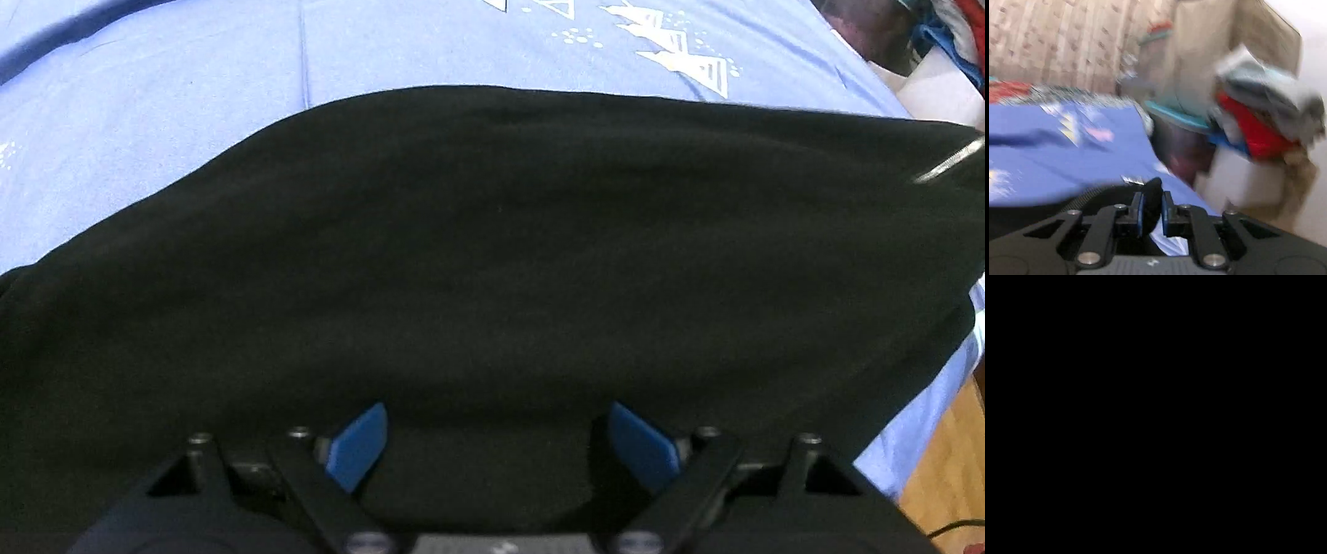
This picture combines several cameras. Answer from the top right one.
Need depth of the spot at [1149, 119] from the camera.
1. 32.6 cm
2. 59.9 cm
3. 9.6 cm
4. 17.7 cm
2.
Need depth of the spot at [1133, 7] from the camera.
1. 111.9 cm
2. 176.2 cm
1.
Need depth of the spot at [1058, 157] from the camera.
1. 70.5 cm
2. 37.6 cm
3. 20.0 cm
2.
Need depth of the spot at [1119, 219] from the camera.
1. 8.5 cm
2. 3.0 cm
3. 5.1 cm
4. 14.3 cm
1.
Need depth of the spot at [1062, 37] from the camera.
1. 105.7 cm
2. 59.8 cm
1.
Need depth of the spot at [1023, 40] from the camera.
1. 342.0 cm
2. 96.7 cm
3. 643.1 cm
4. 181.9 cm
2.
